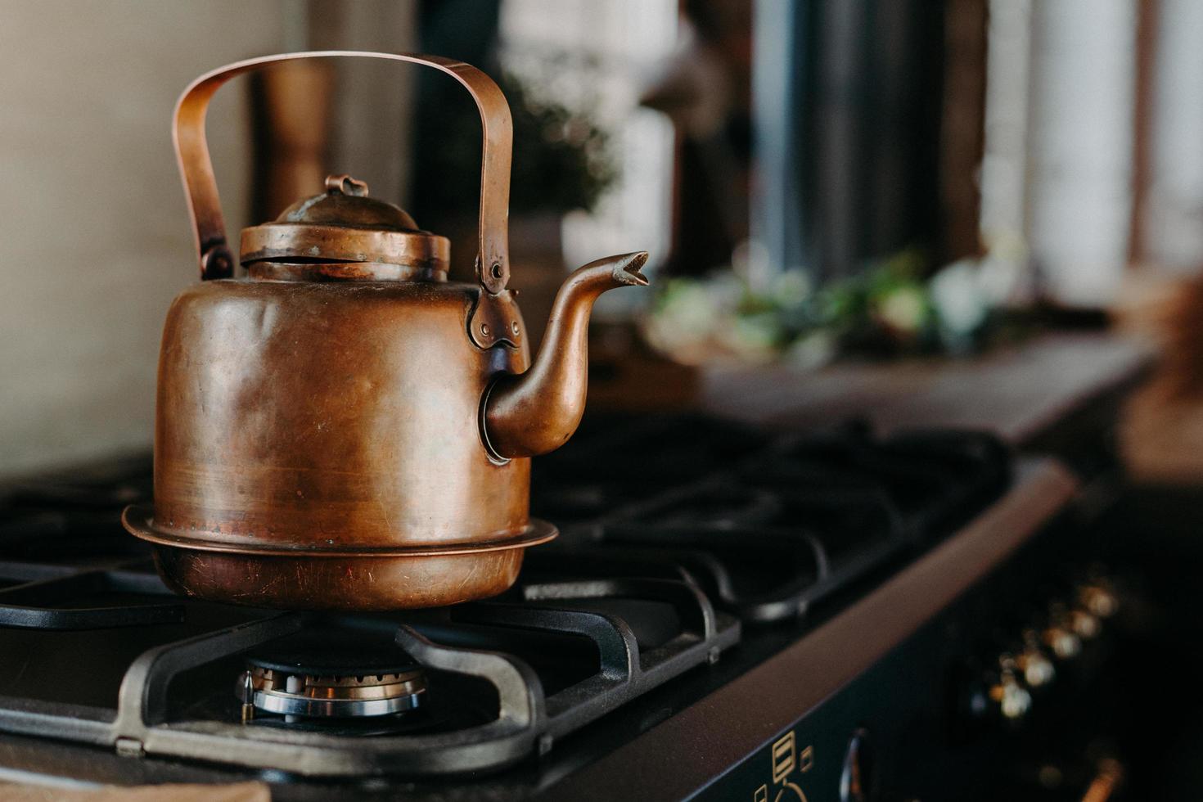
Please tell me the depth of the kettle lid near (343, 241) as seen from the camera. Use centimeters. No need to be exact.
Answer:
I'd say 93 cm.
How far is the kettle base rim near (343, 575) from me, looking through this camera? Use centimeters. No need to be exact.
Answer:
90 cm or so.
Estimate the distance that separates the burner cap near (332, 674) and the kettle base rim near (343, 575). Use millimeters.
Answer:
That's roughly 52 mm.
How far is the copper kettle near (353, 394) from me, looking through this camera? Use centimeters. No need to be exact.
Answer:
It's about 90 cm away.
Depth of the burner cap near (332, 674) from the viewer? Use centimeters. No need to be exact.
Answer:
That's 87 cm.
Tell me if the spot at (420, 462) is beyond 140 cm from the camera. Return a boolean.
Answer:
false
